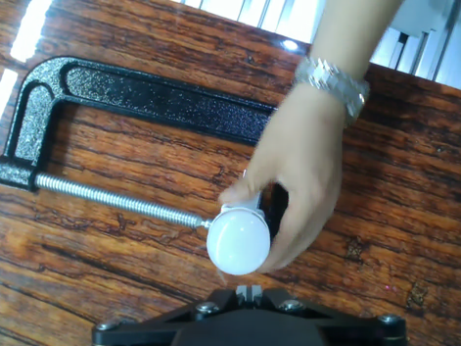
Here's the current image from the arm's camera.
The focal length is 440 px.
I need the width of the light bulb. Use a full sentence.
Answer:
The breadth of the light bulb is about 4.8 cm.
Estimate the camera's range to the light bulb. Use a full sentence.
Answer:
In camera coordinates, the light bulb has a depth of 33.2 cm.
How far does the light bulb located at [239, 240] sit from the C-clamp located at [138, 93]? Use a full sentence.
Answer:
Between the C-clamp and the light bulb, the distance is 18.7 cm.
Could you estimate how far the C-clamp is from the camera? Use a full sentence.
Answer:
The z-distance from the camera to the C-clamp is 42.6 cm.
